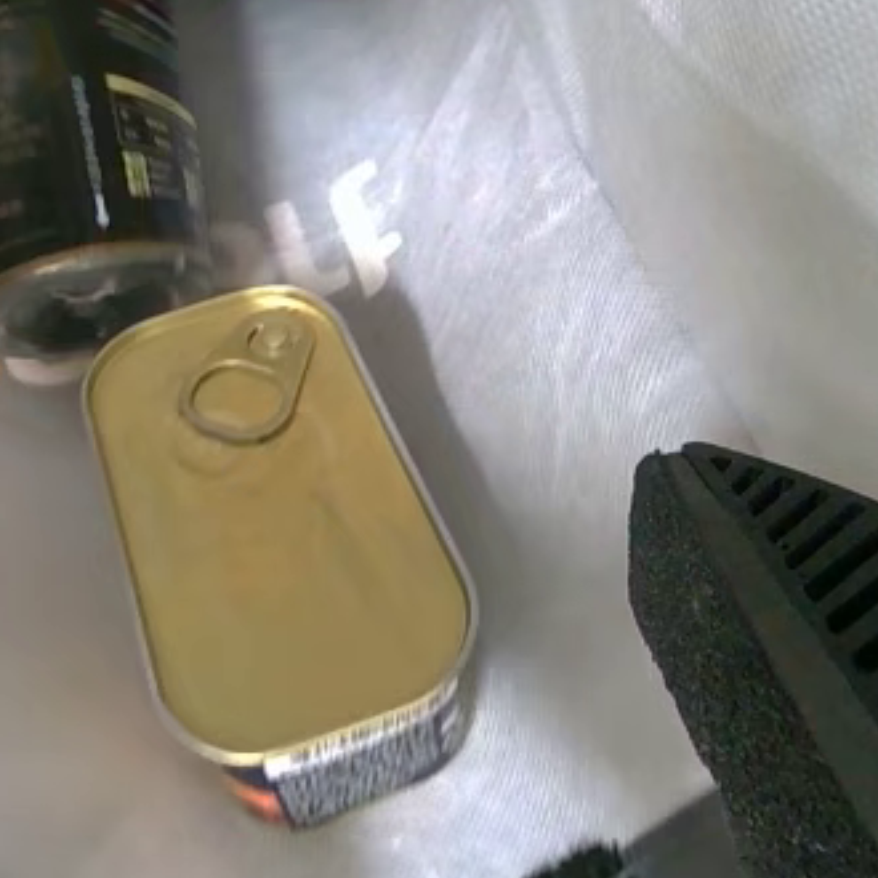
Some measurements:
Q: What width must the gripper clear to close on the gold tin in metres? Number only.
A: 0.058
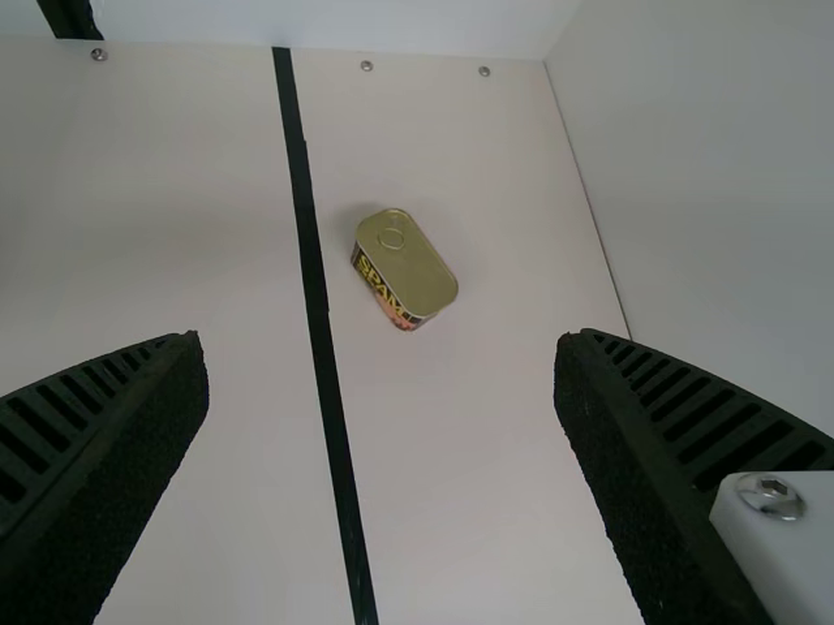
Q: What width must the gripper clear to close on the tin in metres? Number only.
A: 0.064
